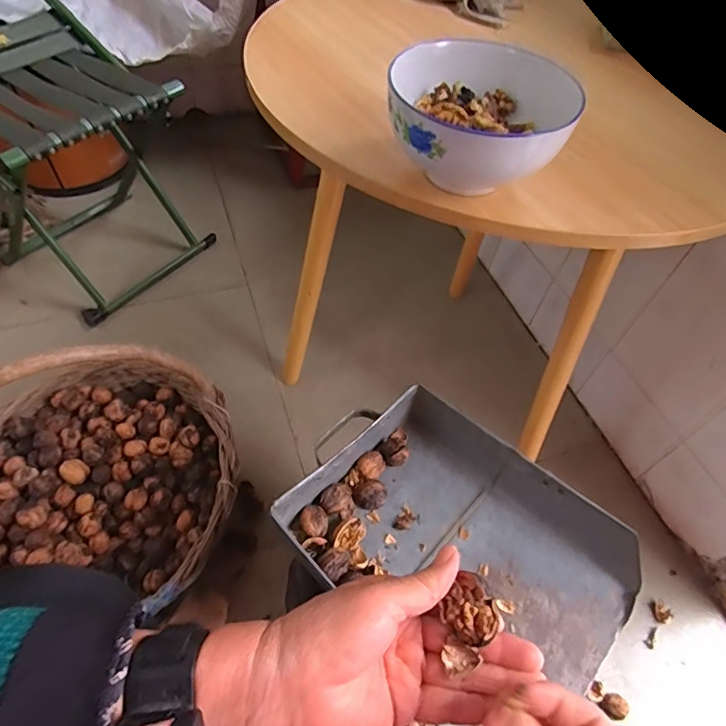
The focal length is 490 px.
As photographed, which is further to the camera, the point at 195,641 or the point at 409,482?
the point at 409,482

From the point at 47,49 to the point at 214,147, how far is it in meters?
0.608

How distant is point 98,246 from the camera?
1.220 meters

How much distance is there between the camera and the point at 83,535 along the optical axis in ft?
2.307

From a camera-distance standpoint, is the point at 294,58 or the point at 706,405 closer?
the point at 294,58

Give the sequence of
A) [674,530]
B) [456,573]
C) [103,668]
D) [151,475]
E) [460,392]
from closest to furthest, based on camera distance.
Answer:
[103,668] < [456,573] < [151,475] < [674,530] < [460,392]

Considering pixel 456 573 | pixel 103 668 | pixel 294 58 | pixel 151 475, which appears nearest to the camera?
pixel 103 668

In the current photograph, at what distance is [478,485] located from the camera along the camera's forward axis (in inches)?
24.02

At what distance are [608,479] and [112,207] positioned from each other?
1.360m

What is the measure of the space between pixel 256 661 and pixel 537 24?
741 millimetres

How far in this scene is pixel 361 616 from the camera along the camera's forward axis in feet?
0.876

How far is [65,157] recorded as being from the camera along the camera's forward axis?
1.285 m

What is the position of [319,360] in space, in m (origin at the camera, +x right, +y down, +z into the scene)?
(-0.092, -0.005, 1.047)

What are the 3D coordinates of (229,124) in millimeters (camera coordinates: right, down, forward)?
(-440, -786, 1628)

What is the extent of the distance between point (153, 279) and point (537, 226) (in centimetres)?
101.5

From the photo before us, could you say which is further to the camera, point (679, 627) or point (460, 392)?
point (460, 392)

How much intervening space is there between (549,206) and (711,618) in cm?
80.3

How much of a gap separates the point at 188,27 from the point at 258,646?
1285 mm

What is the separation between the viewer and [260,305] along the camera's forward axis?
1.151 m

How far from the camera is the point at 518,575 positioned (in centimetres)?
54.8

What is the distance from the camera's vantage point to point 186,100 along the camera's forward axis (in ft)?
5.215

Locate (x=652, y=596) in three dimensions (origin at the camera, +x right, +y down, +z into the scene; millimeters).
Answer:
(479, 386, 817)

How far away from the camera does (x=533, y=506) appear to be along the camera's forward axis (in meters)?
0.587
